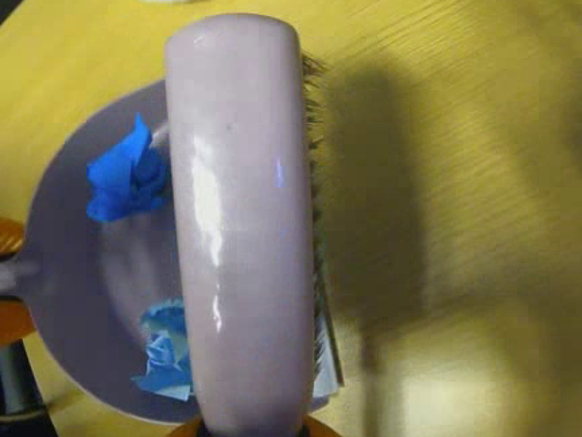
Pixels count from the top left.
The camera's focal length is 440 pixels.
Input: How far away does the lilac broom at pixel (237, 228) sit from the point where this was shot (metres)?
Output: Looking through the camera, the lilac broom at pixel (237, 228) is about 0.10 m away.
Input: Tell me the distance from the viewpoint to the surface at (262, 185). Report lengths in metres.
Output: The z-distance from the camera to the surface at (262, 185) is 0.10 m.
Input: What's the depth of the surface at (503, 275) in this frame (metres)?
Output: The distance from the camera to the surface at (503, 275) is 0.18 m.
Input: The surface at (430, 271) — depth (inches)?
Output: In camera coordinates, the surface at (430, 271) has a depth of 8 in.
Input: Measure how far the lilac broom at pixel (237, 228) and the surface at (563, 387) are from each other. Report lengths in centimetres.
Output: The surface at (563, 387) lies at a distance from the lilac broom at pixel (237, 228) of about 18 cm.
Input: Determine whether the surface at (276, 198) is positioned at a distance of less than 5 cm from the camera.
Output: No
